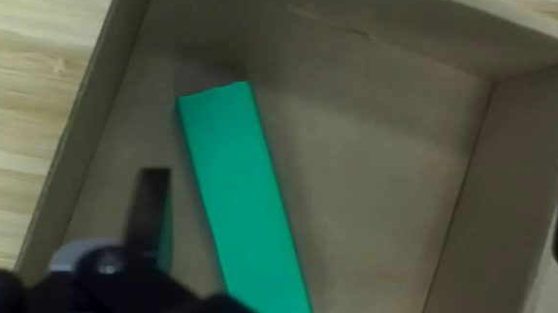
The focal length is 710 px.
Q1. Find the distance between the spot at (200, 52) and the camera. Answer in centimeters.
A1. Around 27.3 cm

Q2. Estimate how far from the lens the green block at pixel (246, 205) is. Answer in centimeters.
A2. Around 26.1 cm

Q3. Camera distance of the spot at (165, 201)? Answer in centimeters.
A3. Around 14.0 cm

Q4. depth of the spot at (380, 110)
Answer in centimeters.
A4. Around 28.5 cm

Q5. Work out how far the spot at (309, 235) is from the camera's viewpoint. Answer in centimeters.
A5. Around 28.1 cm

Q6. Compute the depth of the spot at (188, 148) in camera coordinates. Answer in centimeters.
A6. Around 25.8 cm

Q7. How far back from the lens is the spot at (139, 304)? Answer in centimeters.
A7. Around 10.5 cm

